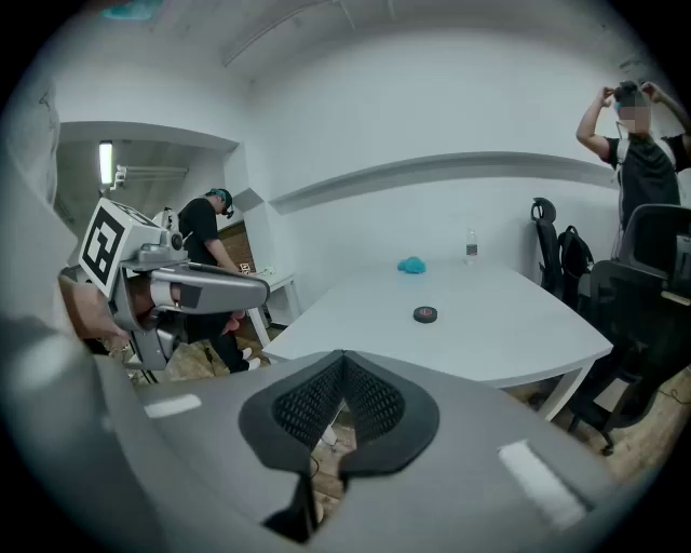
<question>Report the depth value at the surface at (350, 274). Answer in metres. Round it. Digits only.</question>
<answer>1.09</answer>
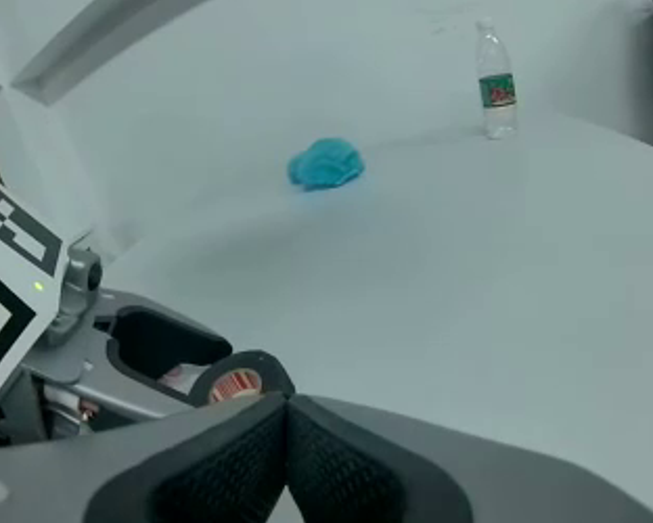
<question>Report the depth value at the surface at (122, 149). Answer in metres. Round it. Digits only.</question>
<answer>1.03</answer>
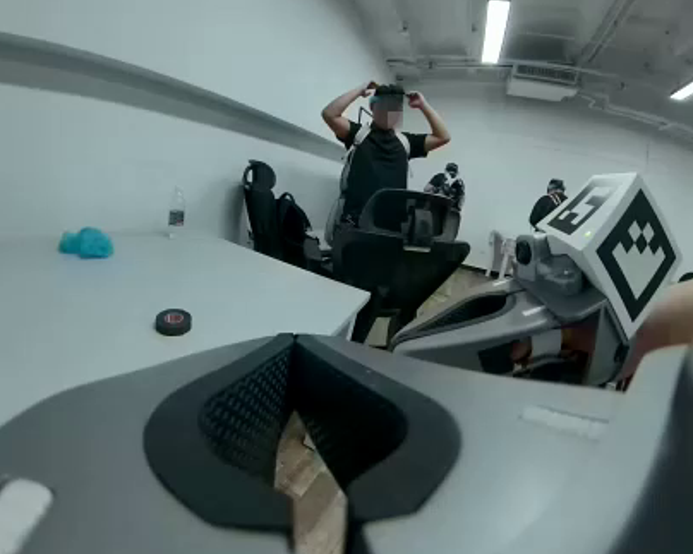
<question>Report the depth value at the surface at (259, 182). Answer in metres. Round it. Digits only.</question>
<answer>1.31</answer>
